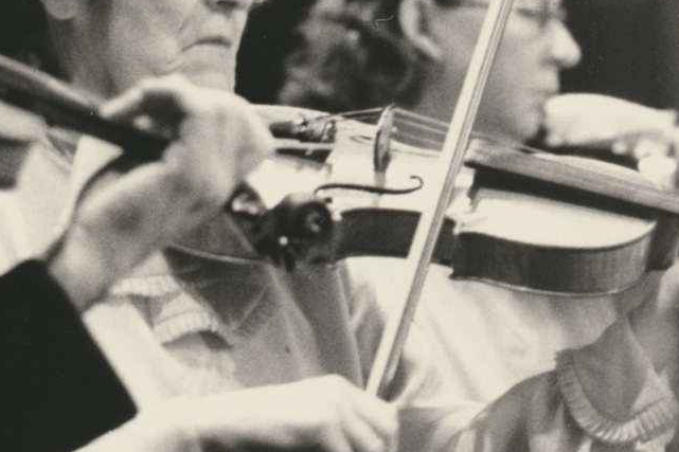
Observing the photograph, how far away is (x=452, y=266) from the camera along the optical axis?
2.16 m

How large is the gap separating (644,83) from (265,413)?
2.46ft

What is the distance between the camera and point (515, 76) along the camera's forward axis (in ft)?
7.28

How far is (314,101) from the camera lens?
2188 mm

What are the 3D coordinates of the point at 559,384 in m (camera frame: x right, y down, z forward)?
(0.33, 0.24, 2.24)

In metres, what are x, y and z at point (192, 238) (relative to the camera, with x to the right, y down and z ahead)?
(-0.21, 0.02, 2.14)

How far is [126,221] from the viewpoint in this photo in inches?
84.1

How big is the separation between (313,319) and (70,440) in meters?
0.39

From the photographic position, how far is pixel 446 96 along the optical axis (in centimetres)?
219

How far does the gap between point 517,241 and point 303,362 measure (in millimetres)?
363

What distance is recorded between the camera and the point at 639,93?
7.35 feet

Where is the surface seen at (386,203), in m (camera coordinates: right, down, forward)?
(0.07, -0.03, 2.11)

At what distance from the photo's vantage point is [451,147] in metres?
2.10

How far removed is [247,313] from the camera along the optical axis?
219cm

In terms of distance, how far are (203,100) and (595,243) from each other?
1.96ft

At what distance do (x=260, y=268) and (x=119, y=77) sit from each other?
0.34 metres

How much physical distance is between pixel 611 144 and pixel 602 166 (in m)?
0.05

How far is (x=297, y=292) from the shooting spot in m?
2.19
